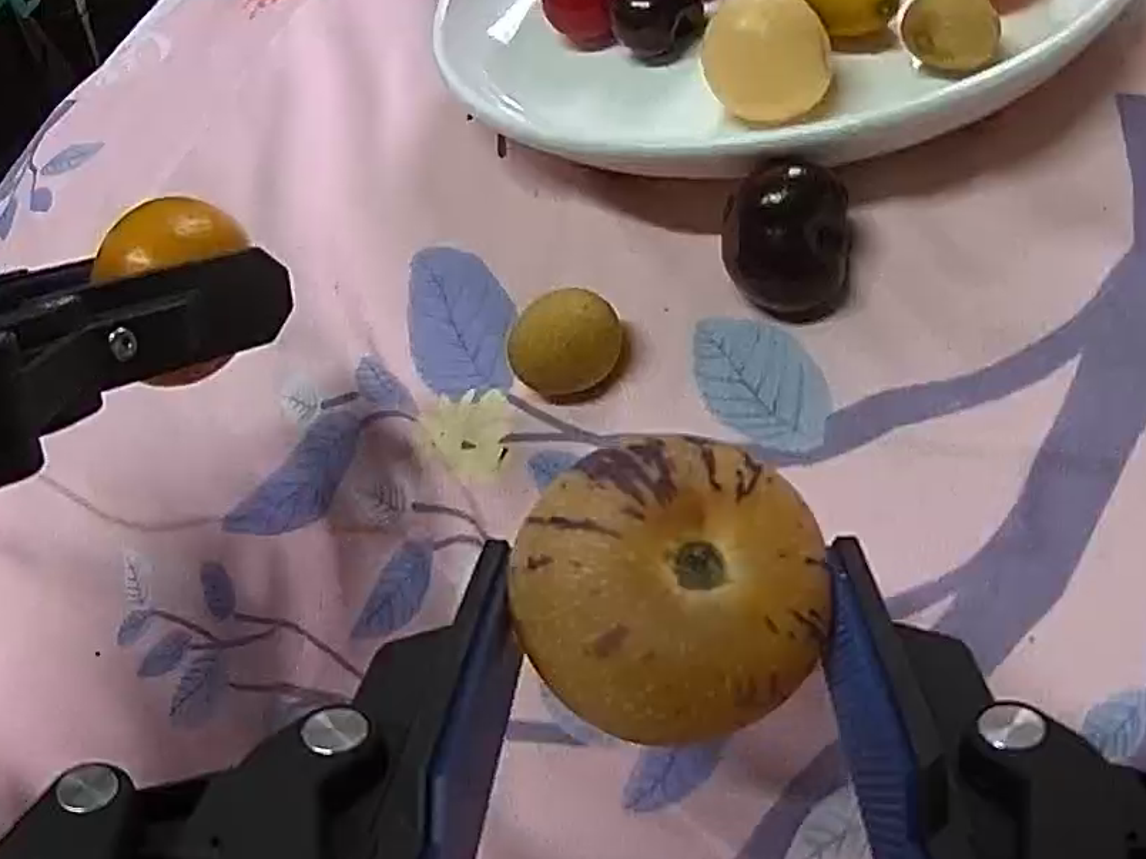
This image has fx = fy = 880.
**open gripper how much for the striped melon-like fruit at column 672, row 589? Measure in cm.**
3.8 cm

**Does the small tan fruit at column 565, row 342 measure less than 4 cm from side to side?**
yes

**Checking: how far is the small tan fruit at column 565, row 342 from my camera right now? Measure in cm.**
20.6 cm

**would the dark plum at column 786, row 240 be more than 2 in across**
no

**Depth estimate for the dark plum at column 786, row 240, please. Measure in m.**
0.199 m

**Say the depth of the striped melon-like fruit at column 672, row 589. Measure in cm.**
9.7 cm

